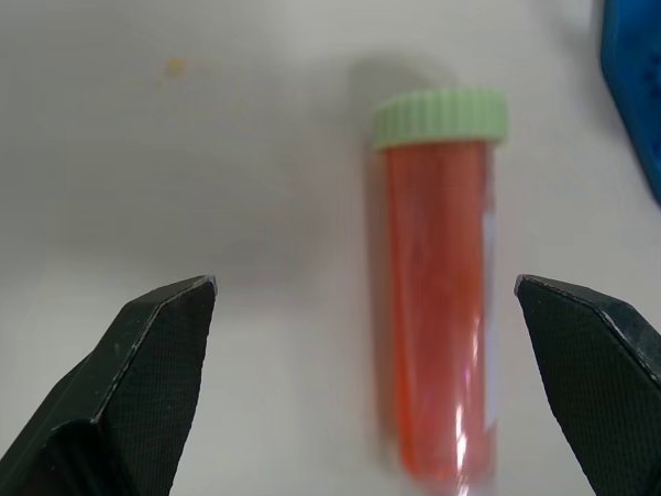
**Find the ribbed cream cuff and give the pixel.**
Ribbed cream cuff not found.

**What distance is the tube from the camera at in metres? Leave out the unit.**
0.117

